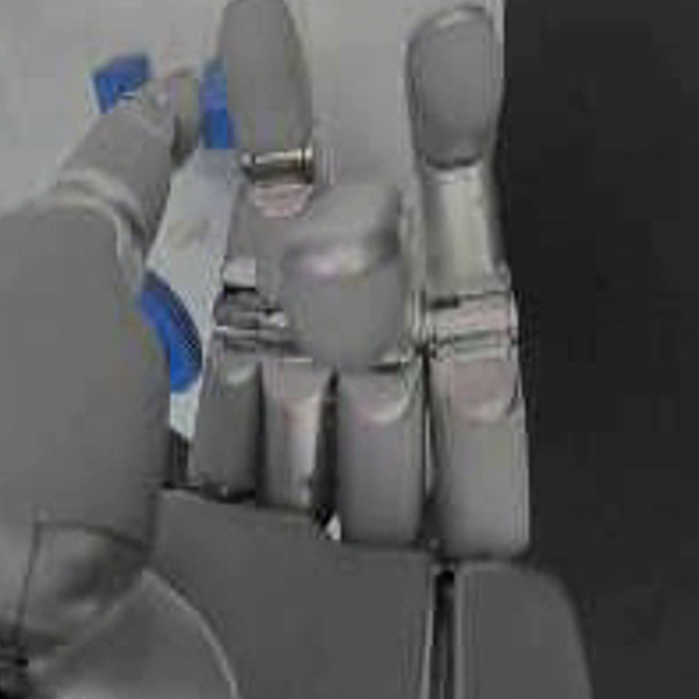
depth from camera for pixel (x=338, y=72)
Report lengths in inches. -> Estimated at 4.8 in.
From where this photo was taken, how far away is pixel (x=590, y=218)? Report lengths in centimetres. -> The camera is 11.9 cm from pixel (x=590, y=218).
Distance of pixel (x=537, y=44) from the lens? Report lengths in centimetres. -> It's about 10.3 cm away.
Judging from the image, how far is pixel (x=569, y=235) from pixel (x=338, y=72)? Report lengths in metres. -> Roughly 0.071 m in a straight line.
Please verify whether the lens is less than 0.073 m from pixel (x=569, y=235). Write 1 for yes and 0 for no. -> 0
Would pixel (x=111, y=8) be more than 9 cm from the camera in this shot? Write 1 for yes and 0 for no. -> 1
